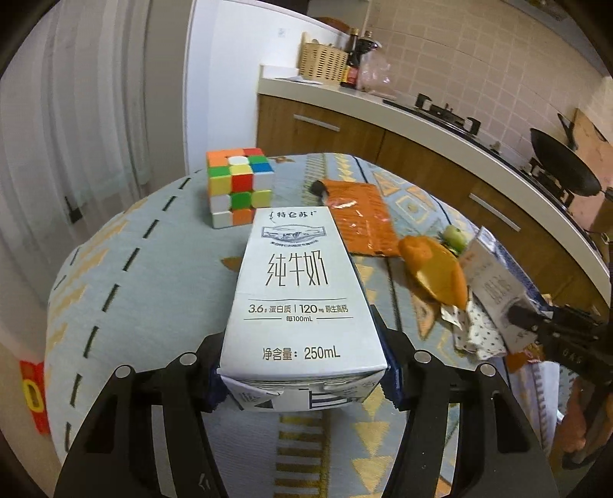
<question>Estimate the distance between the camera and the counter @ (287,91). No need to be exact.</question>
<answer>0.52 meters</answer>
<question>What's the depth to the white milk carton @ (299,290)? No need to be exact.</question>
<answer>0.10 meters</answer>
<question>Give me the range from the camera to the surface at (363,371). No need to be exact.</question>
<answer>0.07 meters</answer>
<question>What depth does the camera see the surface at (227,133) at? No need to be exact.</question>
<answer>0.58 meters</answer>
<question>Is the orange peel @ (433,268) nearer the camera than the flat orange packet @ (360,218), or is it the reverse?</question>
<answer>The orange peel</answer>
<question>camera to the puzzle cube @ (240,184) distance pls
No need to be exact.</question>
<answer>0.18 meters</answer>
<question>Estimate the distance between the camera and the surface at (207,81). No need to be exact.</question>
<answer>0.42 meters</answer>
